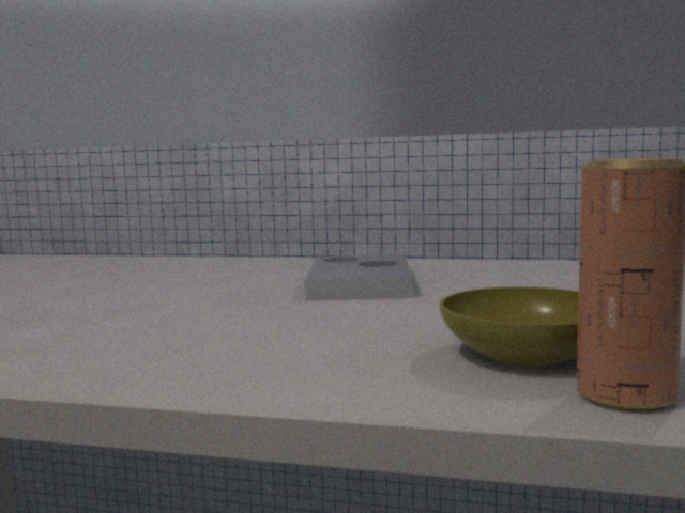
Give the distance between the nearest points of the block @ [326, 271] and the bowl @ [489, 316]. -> 0.152 metres
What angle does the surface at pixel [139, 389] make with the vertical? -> 90°
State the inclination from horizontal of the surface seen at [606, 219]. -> 90°
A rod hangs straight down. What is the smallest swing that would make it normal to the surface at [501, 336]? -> 68°
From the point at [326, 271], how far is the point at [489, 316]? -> 0.234 metres
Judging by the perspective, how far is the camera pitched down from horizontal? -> 8°
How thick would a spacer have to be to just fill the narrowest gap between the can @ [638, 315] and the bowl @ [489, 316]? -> 0.005 metres
